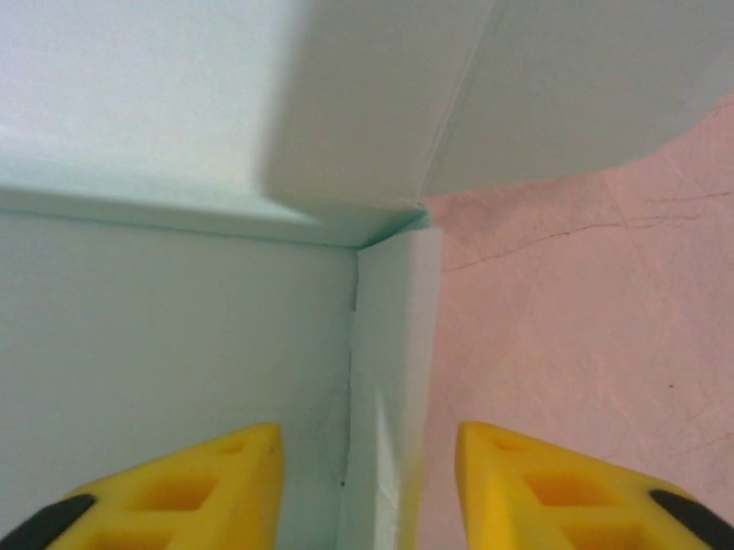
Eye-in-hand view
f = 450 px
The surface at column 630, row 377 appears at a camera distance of 0.144 meters.
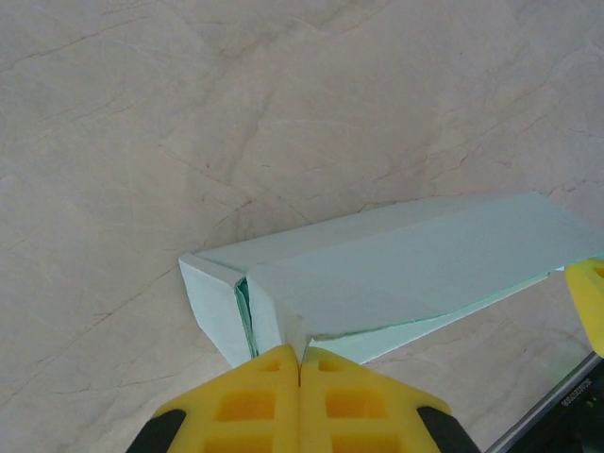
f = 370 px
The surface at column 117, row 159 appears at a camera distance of 0.188 meters.
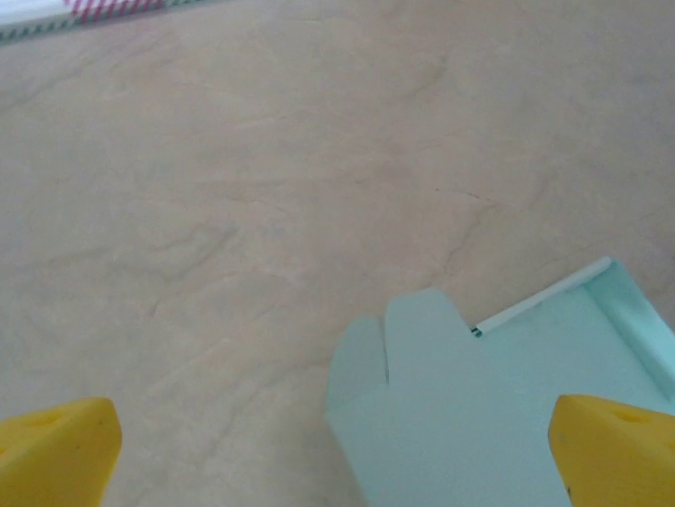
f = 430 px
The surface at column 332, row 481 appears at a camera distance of 0.276 meters.
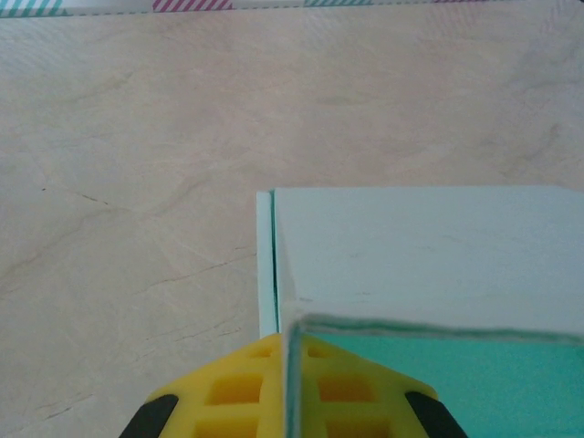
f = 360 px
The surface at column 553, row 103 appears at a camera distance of 0.309 meters.
